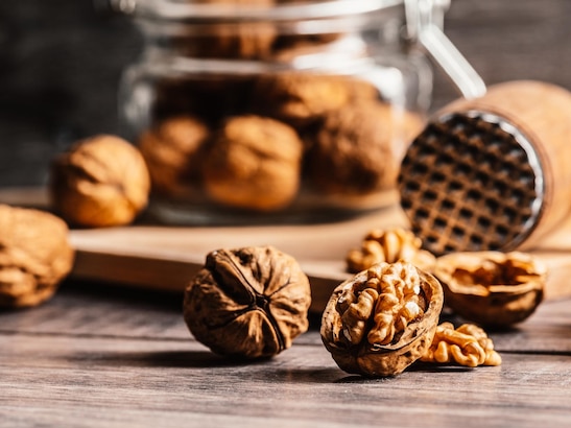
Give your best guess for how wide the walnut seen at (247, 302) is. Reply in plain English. 3.5 centimetres or so.
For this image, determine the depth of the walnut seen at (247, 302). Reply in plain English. The camera is 42.1 centimetres from the walnut seen at (247, 302).
